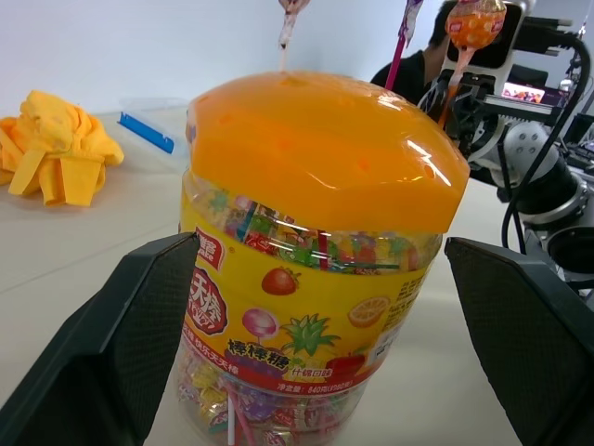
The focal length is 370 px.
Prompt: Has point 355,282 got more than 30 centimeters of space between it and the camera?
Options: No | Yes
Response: No

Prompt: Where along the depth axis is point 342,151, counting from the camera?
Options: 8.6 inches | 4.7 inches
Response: 4.7 inches

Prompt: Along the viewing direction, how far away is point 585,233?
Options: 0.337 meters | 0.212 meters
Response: 0.337 meters

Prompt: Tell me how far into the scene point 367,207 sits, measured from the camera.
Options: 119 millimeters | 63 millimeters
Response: 119 millimeters

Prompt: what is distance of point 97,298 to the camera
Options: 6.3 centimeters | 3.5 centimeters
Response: 6.3 centimeters

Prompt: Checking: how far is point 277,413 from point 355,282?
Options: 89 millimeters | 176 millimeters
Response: 89 millimeters

